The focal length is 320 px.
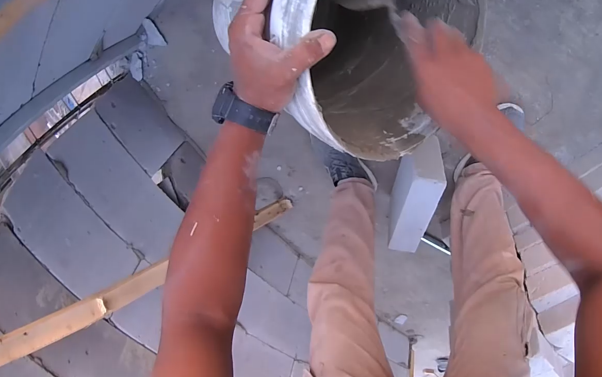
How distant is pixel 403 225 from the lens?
0.72m

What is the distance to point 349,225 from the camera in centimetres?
74.3

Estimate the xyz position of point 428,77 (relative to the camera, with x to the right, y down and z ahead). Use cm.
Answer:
(13.5, -12.0, 30.7)

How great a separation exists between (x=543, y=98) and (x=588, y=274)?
0.60 metres

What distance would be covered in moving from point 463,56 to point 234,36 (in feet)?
0.77

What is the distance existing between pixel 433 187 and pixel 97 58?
88.2 centimetres

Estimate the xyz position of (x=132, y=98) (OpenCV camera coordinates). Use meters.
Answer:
(-0.528, -0.251, 0.849)

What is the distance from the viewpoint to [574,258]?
22.6cm

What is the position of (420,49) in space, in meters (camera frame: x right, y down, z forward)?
(0.127, -0.152, 0.307)

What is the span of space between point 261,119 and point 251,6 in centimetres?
11.0

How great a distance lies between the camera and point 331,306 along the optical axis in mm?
586

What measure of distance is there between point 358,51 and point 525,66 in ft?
1.36

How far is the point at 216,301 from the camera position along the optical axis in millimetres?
306

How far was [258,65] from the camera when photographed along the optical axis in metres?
0.26

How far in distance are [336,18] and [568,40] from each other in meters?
0.56

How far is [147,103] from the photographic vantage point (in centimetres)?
88.8

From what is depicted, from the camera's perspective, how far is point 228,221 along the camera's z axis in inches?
12.13

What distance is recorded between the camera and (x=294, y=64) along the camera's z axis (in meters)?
0.24
